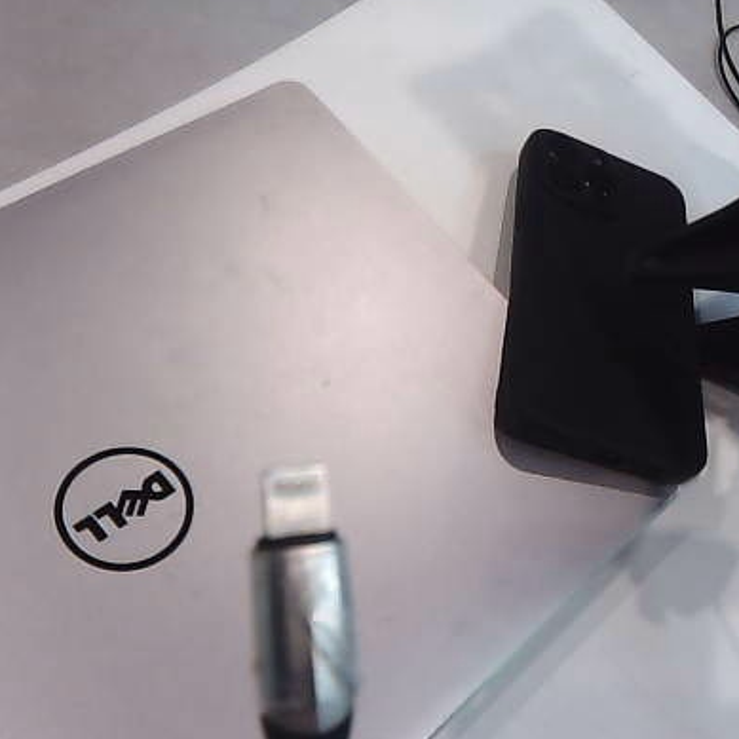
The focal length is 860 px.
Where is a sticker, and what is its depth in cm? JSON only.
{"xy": [122, 504], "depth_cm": 26.6}
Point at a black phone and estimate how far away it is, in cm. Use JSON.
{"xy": [601, 352], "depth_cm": 32.8}
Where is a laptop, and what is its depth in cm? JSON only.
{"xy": [42, 405], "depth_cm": 27.3}
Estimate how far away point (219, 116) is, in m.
0.34
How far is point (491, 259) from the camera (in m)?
0.37
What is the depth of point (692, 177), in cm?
41.9
